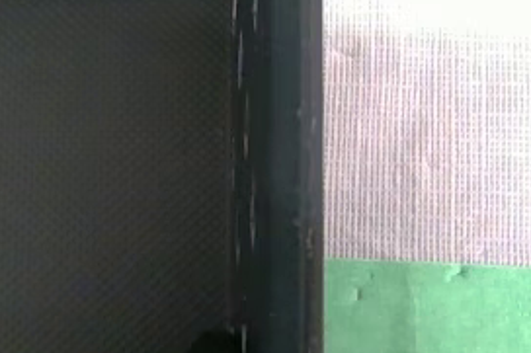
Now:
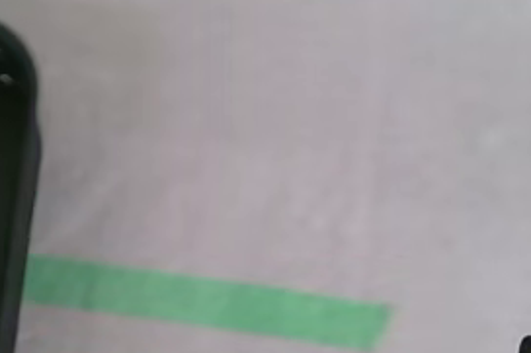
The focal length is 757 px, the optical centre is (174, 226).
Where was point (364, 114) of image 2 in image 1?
out of view
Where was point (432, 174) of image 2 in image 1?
out of view
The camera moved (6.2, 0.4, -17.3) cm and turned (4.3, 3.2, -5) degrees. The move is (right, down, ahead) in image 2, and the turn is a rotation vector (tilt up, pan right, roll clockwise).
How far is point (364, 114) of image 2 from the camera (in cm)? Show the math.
Match in image 1: out of view, so can't triangulate
Estimated depth: about 31.6 cm
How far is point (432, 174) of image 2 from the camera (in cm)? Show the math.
Match in image 1: out of view, so can't triangulate
Estimated depth: about 31.2 cm
